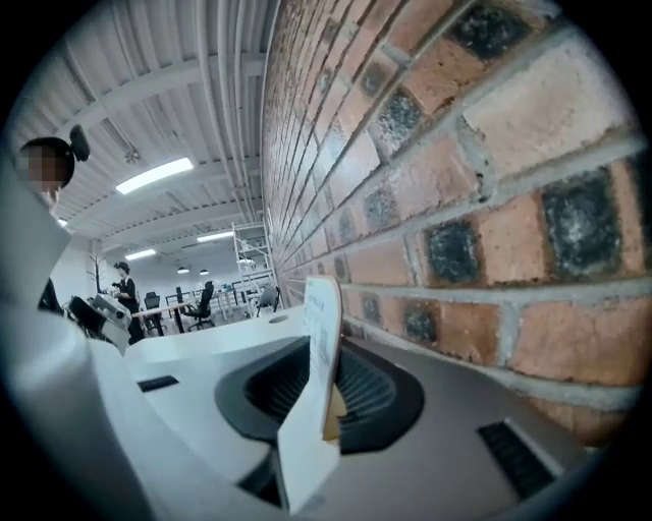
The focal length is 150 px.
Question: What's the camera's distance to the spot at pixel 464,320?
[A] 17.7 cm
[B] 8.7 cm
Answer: B

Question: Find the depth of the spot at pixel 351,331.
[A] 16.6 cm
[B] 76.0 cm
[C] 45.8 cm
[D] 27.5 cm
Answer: D

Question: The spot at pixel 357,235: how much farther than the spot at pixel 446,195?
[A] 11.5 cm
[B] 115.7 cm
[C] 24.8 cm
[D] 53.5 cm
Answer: A

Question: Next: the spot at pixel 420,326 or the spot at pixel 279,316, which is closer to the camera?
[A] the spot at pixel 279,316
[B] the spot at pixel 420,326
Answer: B

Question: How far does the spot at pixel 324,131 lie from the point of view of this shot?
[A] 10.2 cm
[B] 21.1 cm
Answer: B

